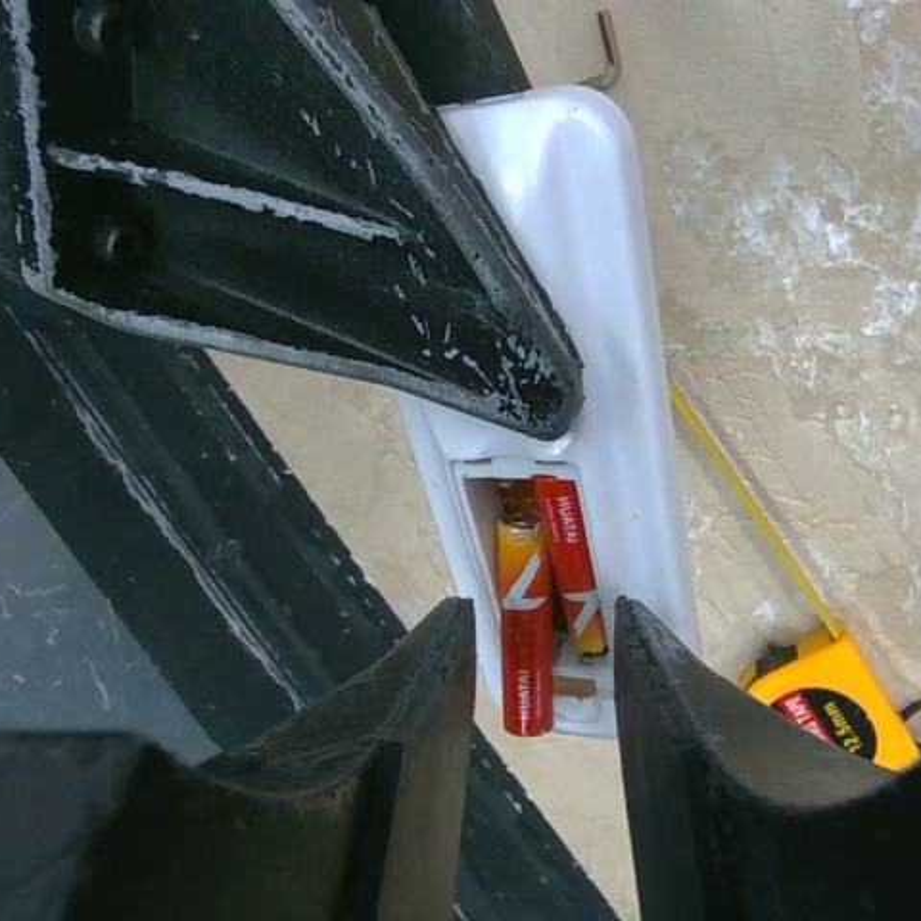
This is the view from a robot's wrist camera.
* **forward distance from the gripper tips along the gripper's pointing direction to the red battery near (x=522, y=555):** 1.4 centimeters.
